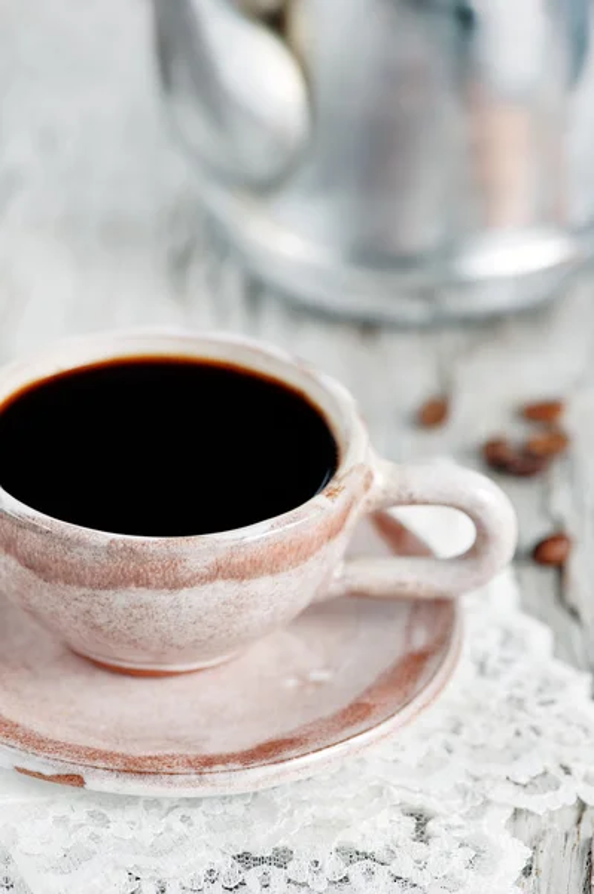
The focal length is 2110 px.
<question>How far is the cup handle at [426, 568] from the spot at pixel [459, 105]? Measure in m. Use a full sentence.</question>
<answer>A string stretched from the cup handle at [426, 568] to the spot at pixel [459, 105] would measure 0.144 metres.</answer>
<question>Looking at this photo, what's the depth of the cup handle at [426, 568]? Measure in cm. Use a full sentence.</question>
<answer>The cup handle at [426, 568] appears at a camera distance of 42.5 centimetres.</answer>
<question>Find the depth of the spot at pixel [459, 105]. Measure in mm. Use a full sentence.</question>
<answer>From the lens, the spot at pixel [459, 105] is about 518 millimetres away.</answer>
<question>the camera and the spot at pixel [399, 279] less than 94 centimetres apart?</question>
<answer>Yes</answer>
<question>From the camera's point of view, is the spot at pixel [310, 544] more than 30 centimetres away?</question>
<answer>Yes</answer>
